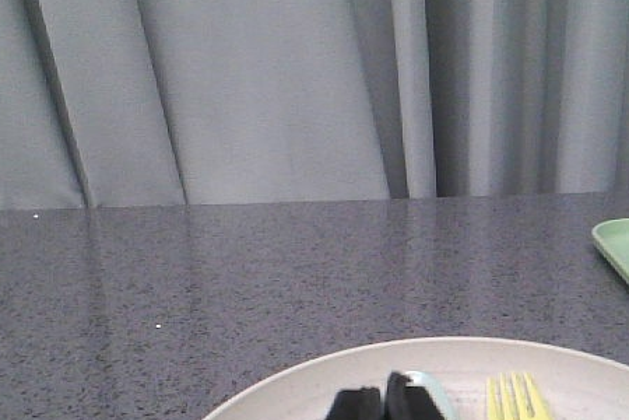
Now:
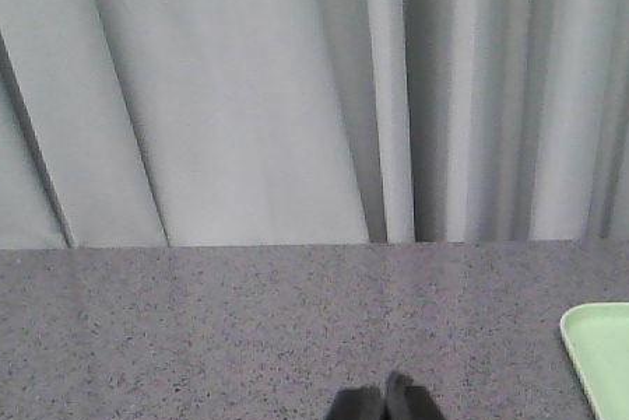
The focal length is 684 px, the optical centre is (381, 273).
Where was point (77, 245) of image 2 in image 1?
[96, 205]
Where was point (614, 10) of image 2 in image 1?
out of view
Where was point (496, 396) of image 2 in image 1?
[527, 289]
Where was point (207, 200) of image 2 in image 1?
[227, 159]
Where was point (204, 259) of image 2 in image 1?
[223, 214]
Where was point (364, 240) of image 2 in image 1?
[385, 196]
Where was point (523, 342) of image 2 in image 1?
[553, 254]
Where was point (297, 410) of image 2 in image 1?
[313, 303]
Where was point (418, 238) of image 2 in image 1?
[440, 194]
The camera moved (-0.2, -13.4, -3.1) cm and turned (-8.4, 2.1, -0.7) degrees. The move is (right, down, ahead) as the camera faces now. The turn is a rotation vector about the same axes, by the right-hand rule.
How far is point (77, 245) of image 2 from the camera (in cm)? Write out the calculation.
Same point in image 1: (96, 205)
Lens distortion: small
With the camera's turn undone = (96, 205) rotated by (8.4, -2.1, 0.7) degrees = (60, 96)
Parallax in y = 96 - 245 = -149 px
Pixels from centre = 96 - 273 = -177 px
Depth = (focal length * move down - pixels from centre * move ahead) / parallax = (684 * (-13.4) - (-177) * (-3.1)) / (-149) = (-9165.6 - 548.7) / (-149) = -9714.3 / (-149) = 65.2 cm
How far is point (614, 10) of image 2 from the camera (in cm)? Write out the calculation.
Same point in image 1: out of view, so can't triangulate
Estimated depth ~ 57.9 cm
